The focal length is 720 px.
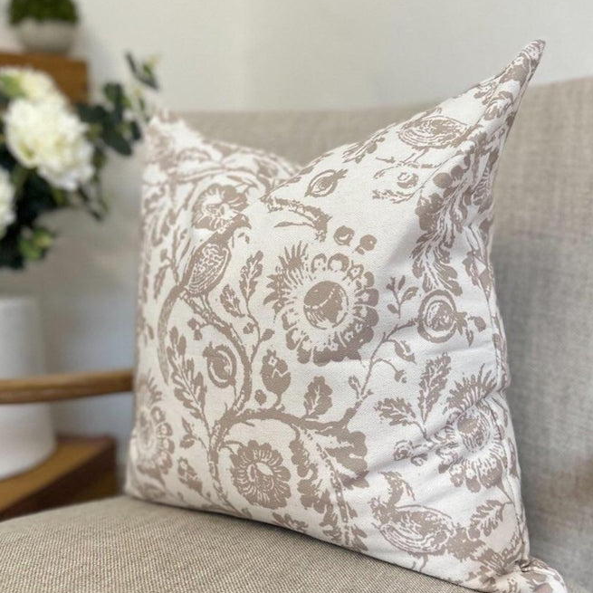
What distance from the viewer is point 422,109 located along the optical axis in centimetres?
84

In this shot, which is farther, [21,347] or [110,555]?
[21,347]

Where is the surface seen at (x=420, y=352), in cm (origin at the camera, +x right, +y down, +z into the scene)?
(10, 4, 55)

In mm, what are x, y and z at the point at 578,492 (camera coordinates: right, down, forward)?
(262, 182, 668)

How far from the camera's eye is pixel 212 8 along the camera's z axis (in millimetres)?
1514

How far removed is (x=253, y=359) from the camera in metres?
0.58

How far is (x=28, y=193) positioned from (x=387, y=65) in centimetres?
62

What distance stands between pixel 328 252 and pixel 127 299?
3.25ft

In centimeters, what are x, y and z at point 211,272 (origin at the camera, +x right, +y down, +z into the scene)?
(-7, -2, 61)

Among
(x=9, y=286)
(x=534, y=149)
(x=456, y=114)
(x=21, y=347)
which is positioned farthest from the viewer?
(x=9, y=286)

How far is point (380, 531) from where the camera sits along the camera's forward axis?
21.9 inches

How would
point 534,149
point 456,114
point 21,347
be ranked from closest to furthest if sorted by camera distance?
point 456,114
point 534,149
point 21,347

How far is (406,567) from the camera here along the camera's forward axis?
1.85 feet

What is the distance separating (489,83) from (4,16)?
3.44ft

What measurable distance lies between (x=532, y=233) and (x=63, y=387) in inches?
22.7

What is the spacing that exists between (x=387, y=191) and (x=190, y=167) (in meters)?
0.25

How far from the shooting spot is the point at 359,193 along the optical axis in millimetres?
559

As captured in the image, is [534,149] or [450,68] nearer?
[534,149]

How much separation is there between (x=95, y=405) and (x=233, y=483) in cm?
96

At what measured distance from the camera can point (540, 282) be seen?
0.71m

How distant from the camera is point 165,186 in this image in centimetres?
72

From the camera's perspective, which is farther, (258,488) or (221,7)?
(221,7)

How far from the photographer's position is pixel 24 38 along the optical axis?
1245mm
